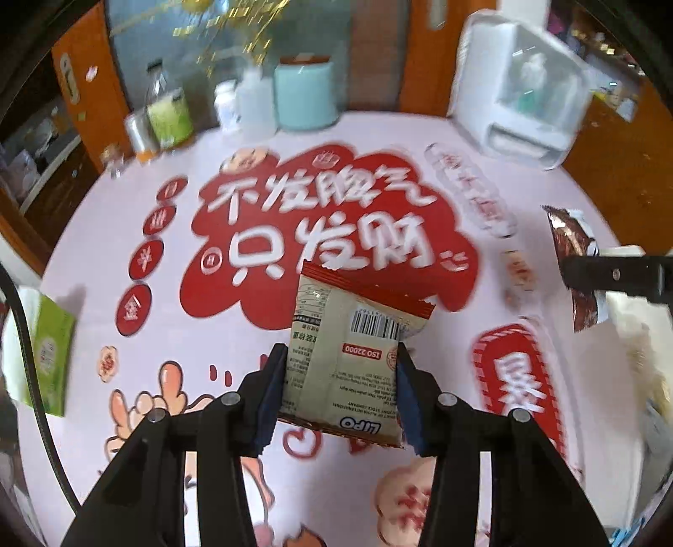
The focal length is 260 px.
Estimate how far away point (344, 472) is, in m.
0.153
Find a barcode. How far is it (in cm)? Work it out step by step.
Position in the image: (375, 325)
Edges: (352, 319), (399, 329)
Apparent size = sqrt((399 - 352)^2 + (329 - 319)^2) = 48 px
Real size: about 2.1 cm
Distance = focal length * real size / apparent size = 260 * 2.1 / 48 = 11.4 cm
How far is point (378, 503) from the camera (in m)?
0.139
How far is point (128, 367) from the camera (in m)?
0.183
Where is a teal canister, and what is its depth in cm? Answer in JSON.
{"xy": [305, 95], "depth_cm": 33.3}
